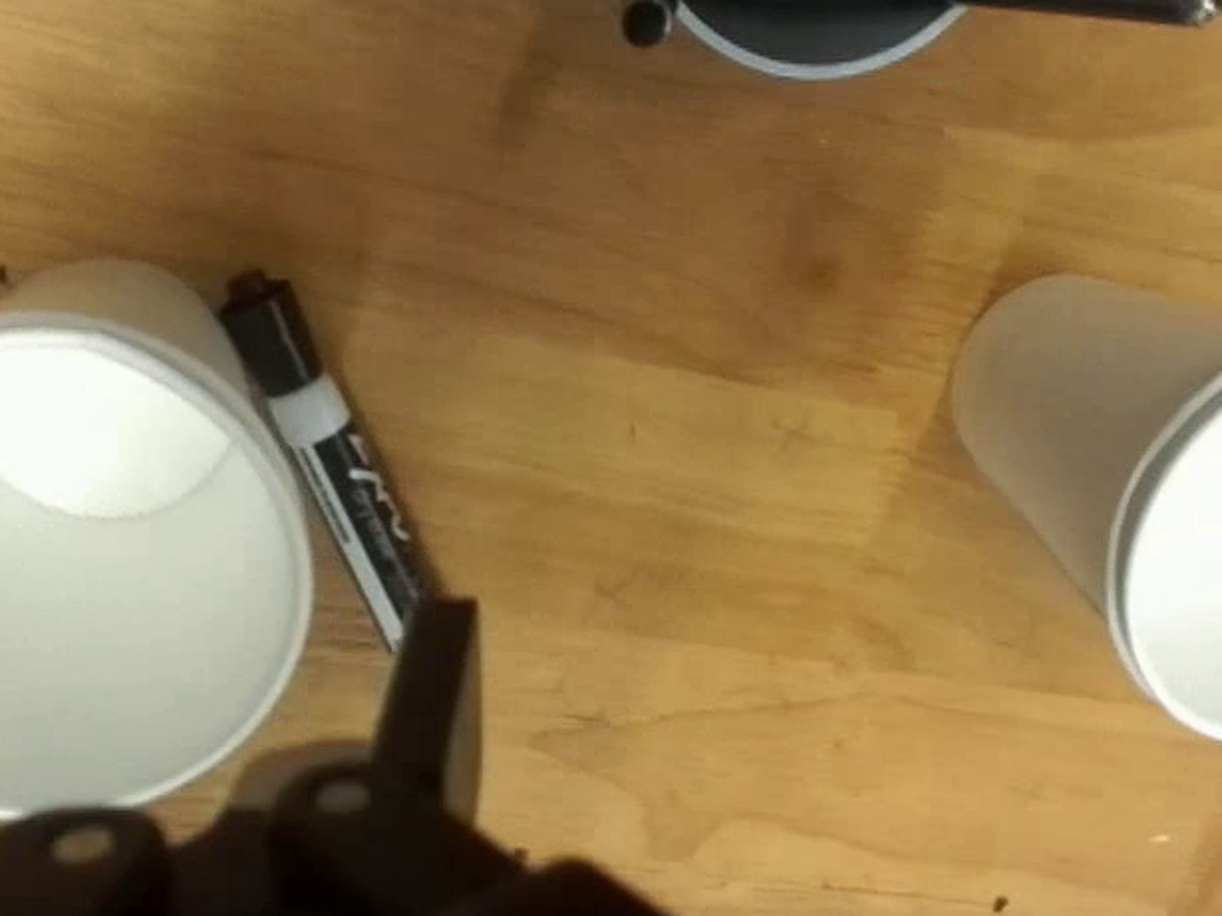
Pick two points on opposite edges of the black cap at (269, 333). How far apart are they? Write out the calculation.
Real size ≈ 2.9 cm
Edge pixels: (243, 275), (294, 389)
Apparent size = √((294 - 243)² + (389 - 275)²) = 125 px
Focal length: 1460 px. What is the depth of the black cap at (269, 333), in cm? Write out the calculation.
Distance = focal length × real size / apparent size = 1460 × 2.9 / 125 = 33.9 cm
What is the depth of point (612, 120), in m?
0.35
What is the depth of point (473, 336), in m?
0.36
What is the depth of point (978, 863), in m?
0.46
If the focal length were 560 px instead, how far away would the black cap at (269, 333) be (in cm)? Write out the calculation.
Distance = focal length × real size / apparent size = 560 × 2.9 / 125 = 13.0 cm
